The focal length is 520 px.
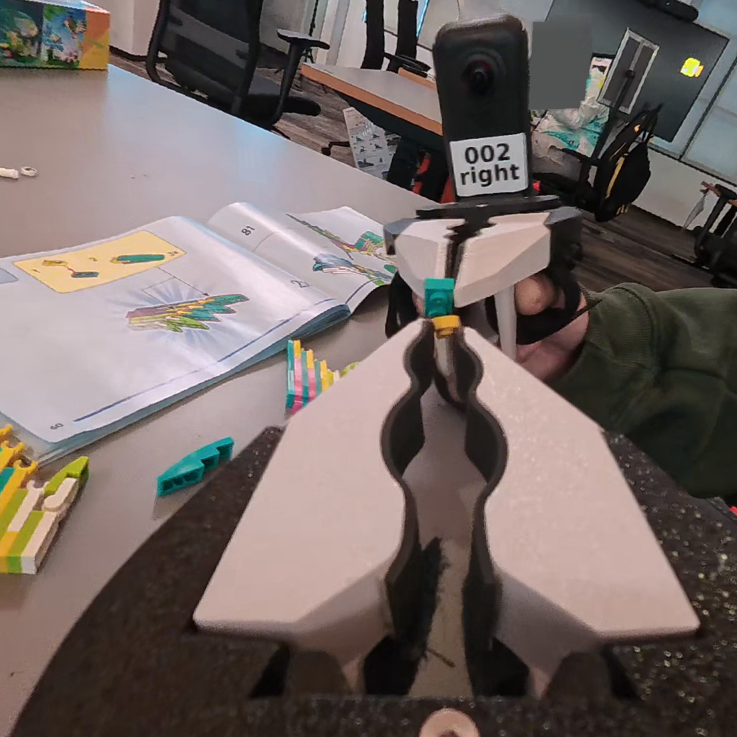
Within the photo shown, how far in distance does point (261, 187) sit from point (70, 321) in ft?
0.959

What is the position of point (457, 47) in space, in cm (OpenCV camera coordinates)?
(4.3, -14.9, 24.3)

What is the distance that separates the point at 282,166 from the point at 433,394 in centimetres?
38.9

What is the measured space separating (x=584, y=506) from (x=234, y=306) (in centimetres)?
25.7

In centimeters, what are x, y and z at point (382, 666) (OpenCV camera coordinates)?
(0.5, 9.4, 16.1)

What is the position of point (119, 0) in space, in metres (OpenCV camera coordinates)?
(-1.636, -2.489, 3.890)

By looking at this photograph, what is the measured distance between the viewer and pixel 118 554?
174 millimetres

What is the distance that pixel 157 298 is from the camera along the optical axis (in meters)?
0.296

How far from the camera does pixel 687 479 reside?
29.8 cm

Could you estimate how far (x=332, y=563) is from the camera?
7.2 cm

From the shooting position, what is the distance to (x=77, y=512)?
18.4cm

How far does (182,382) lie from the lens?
246mm

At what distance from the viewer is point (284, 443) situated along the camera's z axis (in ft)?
0.311

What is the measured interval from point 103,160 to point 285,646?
0.469 meters

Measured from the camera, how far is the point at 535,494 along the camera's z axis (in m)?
0.079

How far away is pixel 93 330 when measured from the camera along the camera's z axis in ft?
0.854
